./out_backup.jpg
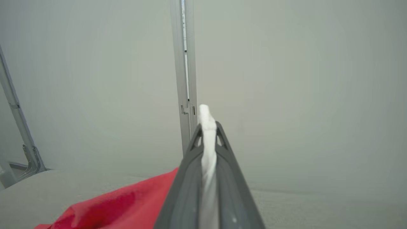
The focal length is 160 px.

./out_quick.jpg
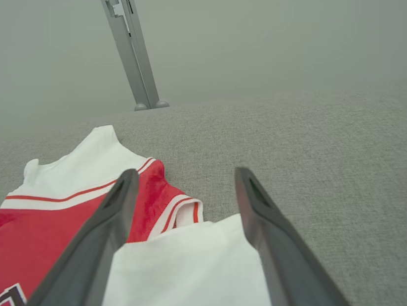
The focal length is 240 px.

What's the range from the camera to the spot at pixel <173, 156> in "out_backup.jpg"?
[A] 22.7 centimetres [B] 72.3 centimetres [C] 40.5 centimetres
[B] 72.3 centimetres
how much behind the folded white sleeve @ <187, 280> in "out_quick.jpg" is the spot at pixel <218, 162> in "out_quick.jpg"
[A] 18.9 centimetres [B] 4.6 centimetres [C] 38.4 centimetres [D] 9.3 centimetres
[D] 9.3 centimetres
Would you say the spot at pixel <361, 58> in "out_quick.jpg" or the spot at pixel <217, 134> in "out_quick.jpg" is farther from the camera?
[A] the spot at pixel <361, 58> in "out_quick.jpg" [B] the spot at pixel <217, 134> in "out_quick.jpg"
[A] the spot at pixel <361, 58> in "out_quick.jpg"
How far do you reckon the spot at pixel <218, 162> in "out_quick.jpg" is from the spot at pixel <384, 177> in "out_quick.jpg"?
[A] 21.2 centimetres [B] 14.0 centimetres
[B] 14.0 centimetres
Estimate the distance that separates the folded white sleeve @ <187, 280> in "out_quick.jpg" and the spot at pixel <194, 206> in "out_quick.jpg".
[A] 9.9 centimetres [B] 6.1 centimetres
[B] 6.1 centimetres
